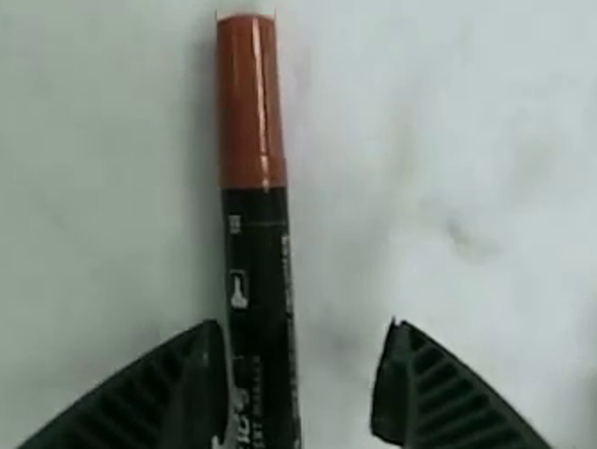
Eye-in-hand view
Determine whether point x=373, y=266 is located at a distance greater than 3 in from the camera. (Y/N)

Y

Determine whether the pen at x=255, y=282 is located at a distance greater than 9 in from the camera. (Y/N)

N

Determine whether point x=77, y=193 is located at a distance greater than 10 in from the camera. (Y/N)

N

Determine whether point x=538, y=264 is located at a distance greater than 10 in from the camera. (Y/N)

N

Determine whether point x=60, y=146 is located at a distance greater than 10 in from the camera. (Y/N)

N

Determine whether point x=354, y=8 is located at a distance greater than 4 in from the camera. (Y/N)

Y

